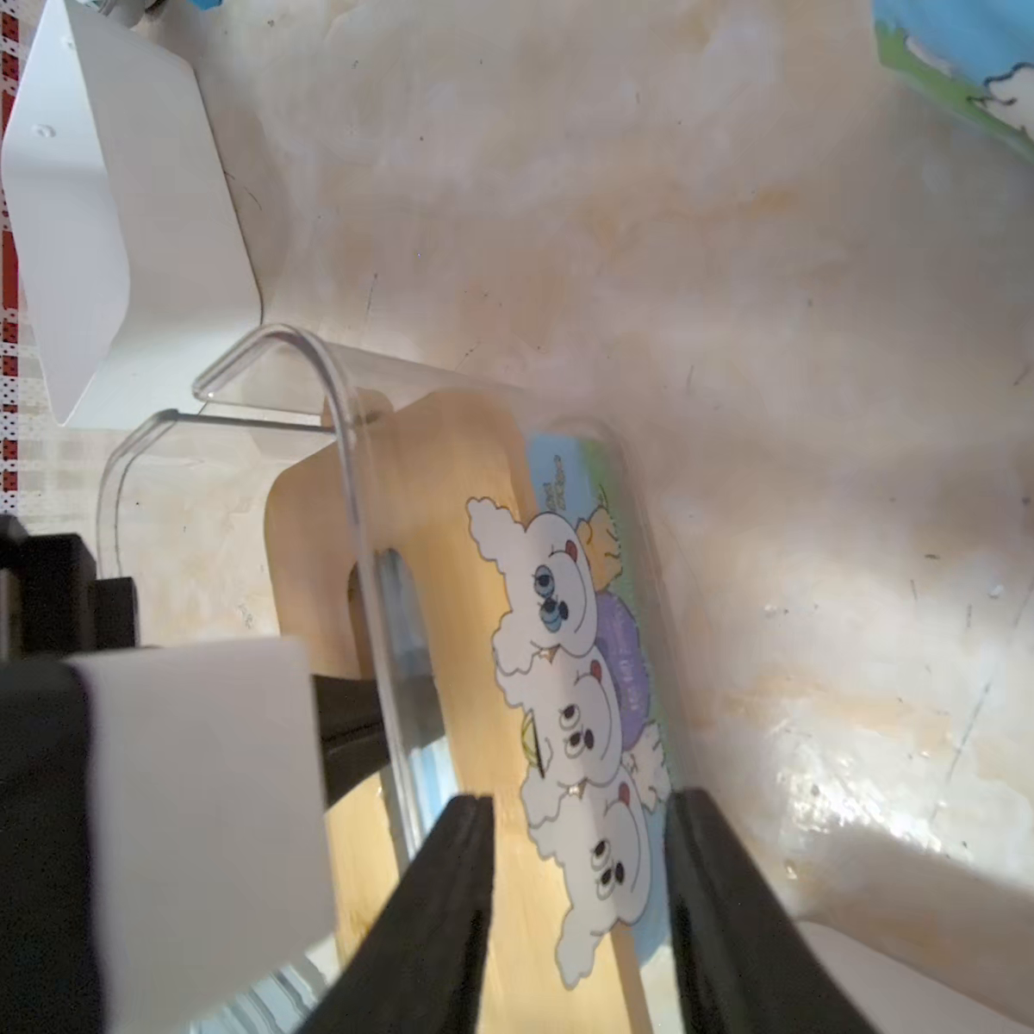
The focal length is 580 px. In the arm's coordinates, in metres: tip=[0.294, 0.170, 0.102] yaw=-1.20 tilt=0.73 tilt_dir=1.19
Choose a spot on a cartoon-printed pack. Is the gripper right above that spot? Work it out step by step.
Cartoon-printed pack: pixel (579, 682)
Spot straight below the gripper: (746, 692)
Offset right in the picture ≈ -0.022 m
Offset up in the picture ≈ 0.013 m
Picture right, in the arm's axes = (cos(yaw), sin(yaw)) = (cos(-1.20), sin(-1.20)) = (0.362, -0.932)
Picture up, in the arm's axes = (-sin(yaw), cos(yaw)) = (0.932, 0.362)
Move = offset right × picture right + offset up × picture up = -0.022 × (0.362, -0.932) + 0.013 × (0.932, 0.362) = (0.004, 0.025) m
Target = tip + move = (0.294, 0.170) + (0.004, 0.025) = (0.298, 0.195) m
Distance to move = √(0.004² + 0.025²) = 0.025 m
Lined up (within 0.02 m)? 0.025 ≥ 0.02, so no
